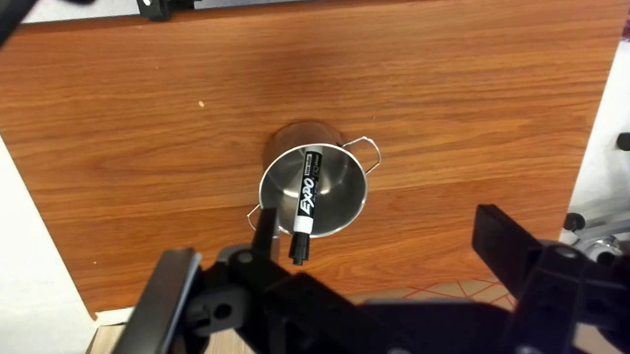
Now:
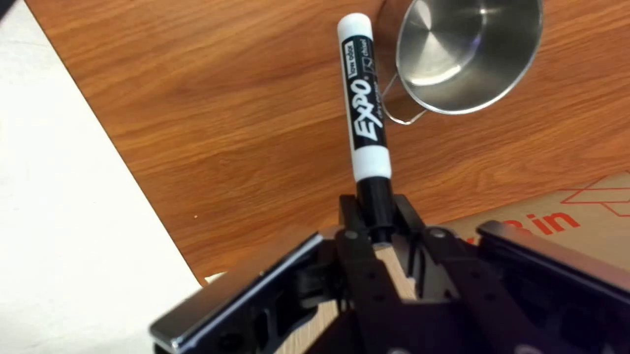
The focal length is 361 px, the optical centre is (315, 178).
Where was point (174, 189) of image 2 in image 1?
[79, 238]
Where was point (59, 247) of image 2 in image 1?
out of view
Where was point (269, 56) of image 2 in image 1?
[176, 155]
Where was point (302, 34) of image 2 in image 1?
[205, 145]
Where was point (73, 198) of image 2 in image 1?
[2, 182]
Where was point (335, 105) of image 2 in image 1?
[225, 199]
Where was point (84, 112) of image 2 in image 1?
hidden
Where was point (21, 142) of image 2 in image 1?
out of view
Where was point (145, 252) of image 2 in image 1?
hidden
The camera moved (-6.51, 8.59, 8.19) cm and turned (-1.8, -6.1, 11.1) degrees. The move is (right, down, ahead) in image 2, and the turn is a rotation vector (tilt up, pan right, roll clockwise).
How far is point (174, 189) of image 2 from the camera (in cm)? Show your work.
In image 1: (79, 238)
Lens distortion: small
Corrected for the turn = (79, 238) rotated by (1.8, 6.1, -11.1) degrees = (145, 261)
Disparity in y = 261 - 189 = 72 px
Pixels from centre = 261 - 178 = 83 px
Depth = (focal length · move down - pixels from centre · move ahead) / disparity = (361 · 8.59 - 83 · 8.19) / 72 = (3100.99 - 679.77) / 72 = 2421.22 / 72 = 33.6 cm
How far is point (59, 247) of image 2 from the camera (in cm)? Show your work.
In image 1: out of view, so can't triangulate
Estimated depth ≈ 119.4 cm
